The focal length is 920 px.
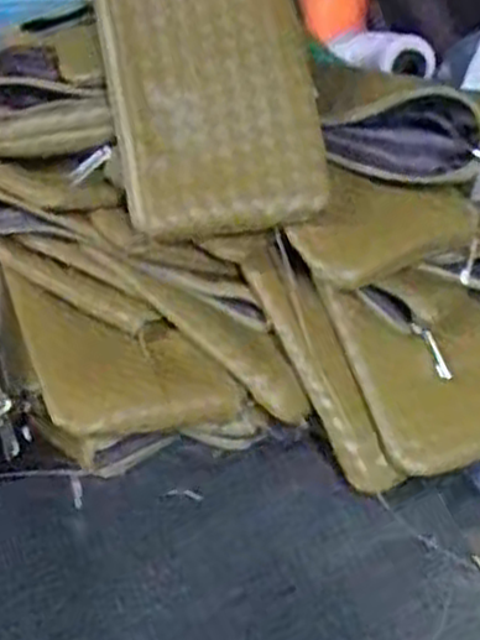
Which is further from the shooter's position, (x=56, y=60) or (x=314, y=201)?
(x=56, y=60)

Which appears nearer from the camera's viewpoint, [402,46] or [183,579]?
[183,579]

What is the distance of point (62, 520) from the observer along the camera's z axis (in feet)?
1.678

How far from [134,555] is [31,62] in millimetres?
328

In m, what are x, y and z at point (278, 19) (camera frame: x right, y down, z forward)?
(0.022, -0.174, 0.542)

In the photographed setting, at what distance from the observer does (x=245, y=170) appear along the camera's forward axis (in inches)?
20.62

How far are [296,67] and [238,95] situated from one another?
0.038m

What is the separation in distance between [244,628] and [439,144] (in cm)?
30.3

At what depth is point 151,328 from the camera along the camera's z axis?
56.3 centimetres

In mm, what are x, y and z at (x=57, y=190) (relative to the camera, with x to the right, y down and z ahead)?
(-112, -79, 562)

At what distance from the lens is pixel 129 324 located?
55.3cm

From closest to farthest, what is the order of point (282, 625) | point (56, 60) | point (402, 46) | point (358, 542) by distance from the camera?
point (282, 625) → point (358, 542) → point (56, 60) → point (402, 46)

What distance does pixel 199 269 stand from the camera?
56.0 cm

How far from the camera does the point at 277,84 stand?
1.763 feet

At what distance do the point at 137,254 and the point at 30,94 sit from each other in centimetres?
14.1

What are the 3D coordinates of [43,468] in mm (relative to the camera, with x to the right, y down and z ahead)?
(-115, 87, 534)

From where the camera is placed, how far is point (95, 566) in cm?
49.4

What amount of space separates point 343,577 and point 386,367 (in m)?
0.123

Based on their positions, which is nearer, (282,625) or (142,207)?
(282,625)

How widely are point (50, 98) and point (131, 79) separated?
0.244ft

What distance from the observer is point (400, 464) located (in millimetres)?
517

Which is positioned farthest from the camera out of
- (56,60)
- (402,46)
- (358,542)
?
(402,46)

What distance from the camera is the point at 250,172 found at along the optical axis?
20.55 inches
